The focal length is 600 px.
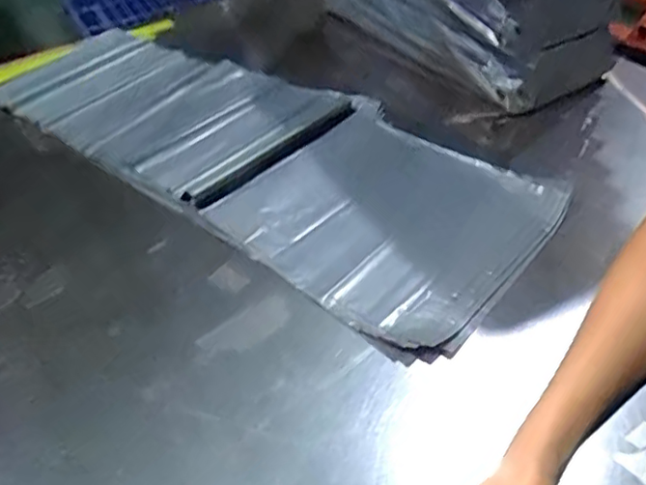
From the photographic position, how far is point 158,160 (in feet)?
3.234

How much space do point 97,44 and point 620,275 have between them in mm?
1231

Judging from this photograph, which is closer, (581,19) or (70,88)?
(581,19)

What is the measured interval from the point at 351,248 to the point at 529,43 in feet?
1.433

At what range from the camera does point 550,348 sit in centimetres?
66.8

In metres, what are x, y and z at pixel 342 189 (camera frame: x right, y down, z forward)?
(0.029, -0.079, 0.895)

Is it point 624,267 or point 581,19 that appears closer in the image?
point 624,267

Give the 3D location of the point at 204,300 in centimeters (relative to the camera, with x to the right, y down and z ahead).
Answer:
(-14.9, 7.3, 75.6)

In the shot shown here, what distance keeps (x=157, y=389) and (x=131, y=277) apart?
185mm

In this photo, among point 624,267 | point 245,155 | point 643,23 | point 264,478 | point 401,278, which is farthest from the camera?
point 643,23

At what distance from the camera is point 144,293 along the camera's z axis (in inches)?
30.56

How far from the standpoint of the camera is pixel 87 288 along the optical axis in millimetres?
772

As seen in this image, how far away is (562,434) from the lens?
390mm

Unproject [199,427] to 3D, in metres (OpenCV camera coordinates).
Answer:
(-0.128, 0.192, 0.626)

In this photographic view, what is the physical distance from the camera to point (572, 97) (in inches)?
40.06

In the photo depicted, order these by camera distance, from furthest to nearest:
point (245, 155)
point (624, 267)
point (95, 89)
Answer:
point (95, 89)
point (245, 155)
point (624, 267)

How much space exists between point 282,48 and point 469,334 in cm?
80.6

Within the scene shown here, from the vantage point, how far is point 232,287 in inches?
30.14

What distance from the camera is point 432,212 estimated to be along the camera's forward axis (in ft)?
2.744

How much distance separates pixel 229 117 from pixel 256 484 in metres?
0.661

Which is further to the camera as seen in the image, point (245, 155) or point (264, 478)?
point (245, 155)

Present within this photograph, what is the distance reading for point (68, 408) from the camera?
26.03 inches

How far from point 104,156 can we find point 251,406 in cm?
61.0
